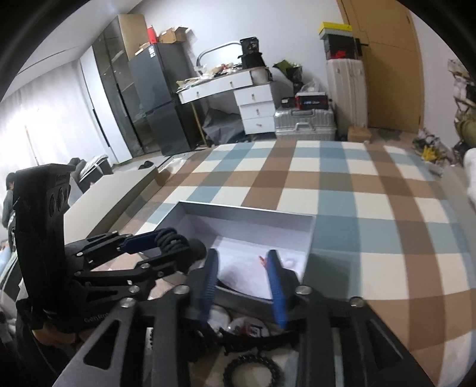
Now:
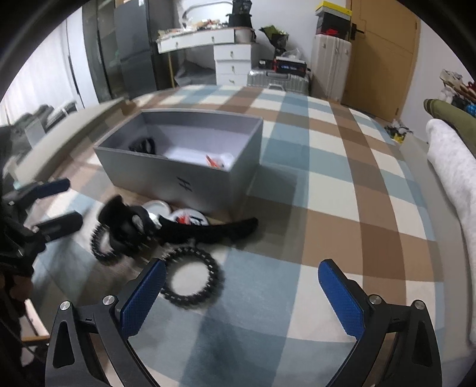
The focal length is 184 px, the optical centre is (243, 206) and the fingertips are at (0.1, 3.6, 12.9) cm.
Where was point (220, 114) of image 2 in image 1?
[272, 212]
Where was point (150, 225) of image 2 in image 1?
[211, 333]
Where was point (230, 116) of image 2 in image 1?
[283, 214]
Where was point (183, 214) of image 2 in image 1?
[243, 323]
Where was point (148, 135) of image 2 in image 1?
[192, 225]
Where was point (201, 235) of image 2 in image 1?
[263, 344]
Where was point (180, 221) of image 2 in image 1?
[241, 330]
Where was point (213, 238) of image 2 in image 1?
[275, 345]
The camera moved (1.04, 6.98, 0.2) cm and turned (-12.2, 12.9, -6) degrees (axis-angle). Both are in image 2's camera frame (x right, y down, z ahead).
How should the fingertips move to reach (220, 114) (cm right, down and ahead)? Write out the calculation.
Same point in image 1: (272, 212)
Lens distortion: too large to triangulate
Estimated depth: about 18.8 cm
Right of the camera: about -2.6 cm
Down from the camera: about -10.4 cm
From the fingertips = (right, down, depth) - fingertips = (-2.6, -10.4, 18.8) - (0.1, 3.6, 12.9) = (-2.7, -14.0, 5.9) cm
Between the fingers? no
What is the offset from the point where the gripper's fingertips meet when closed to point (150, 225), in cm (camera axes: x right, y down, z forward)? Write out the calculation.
Same point in image 1: (211, 333)
Lens distortion: too large to triangulate
Estimated depth: about 14.4 cm
Right of the camera: about -8.0 cm
Down from the camera: about 1.6 cm
From the fingertips = (right, down, depth) - fingertips = (-8.0, 1.6, 14.4) - (0.1, 3.6, 12.9) = (-8.1, -2.0, 1.5) cm
Between the fingers? no
